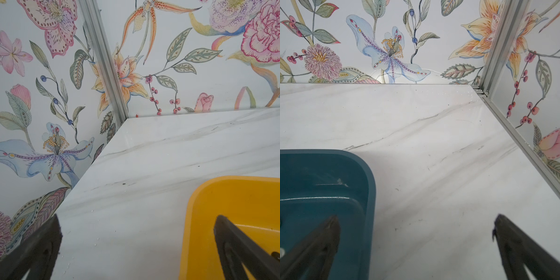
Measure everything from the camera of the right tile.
In the pointing direction, the distance still to close between the jaws and the dark blue tray at pixel (306, 171) is 2.8 inches.
The lateral move that lines the hand up with the dark blue tray at pixel (306, 171) is 4.5 inches to the left.
